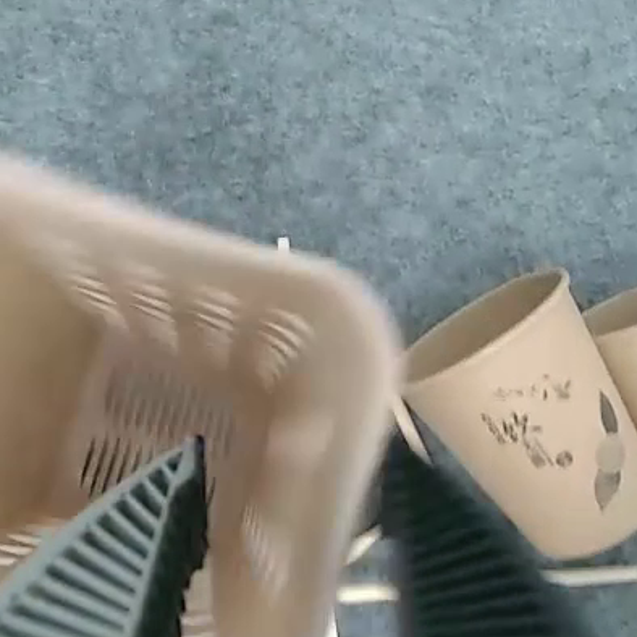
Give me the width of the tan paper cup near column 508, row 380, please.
Approx. 55 mm.
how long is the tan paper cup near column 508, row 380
Approx. 107 mm.
